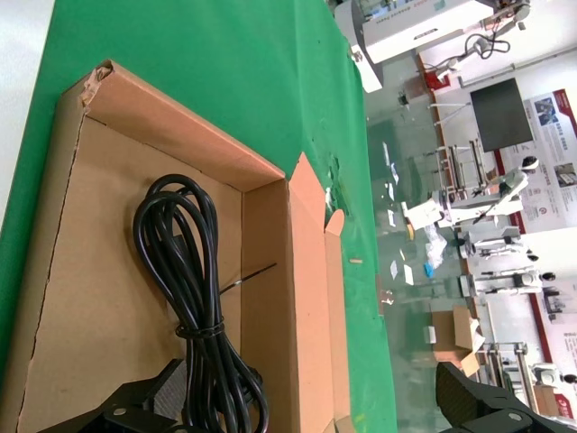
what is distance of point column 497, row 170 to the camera Estimated at 5.93 m.
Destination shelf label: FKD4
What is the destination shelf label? FKD4
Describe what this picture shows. A sideways view shows a coiled black cable in an open cardboard box on a green surface, with black gripper parts at the edge and a lab-like room with robot arms in the background.
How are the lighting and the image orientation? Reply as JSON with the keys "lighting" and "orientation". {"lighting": "bright", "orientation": "sideways"}
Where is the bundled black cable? The bundled black cable is in an open cardboard box.
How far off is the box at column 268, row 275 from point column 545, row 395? 6.70 m or so.
